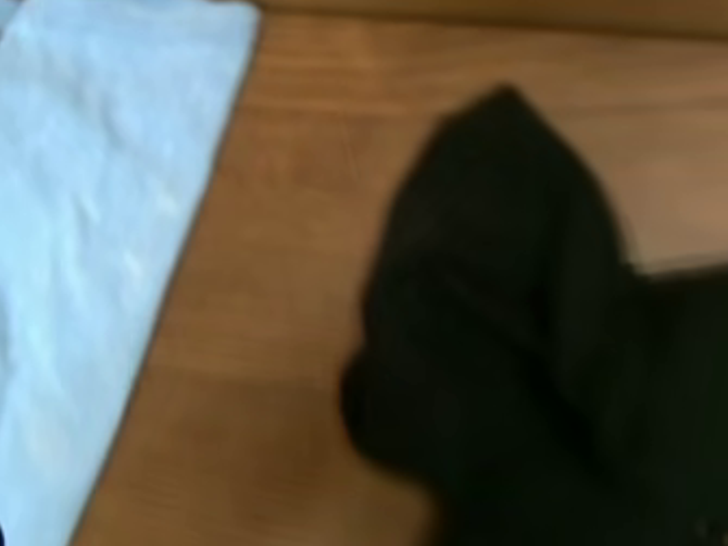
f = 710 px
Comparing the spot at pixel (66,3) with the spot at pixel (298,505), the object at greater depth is the spot at pixel (66,3).
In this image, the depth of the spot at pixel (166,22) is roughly thirty-two centimetres.
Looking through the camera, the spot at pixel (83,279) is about thirty-one centimetres away.
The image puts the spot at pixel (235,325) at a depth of thirty centimetres.
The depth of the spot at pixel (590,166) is twenty-nine centimetres.
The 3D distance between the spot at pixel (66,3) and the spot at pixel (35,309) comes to fourteen centimetres.
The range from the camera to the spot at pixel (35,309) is thirty-one centimetres.
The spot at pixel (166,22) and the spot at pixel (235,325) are fourteen centimetres apart.
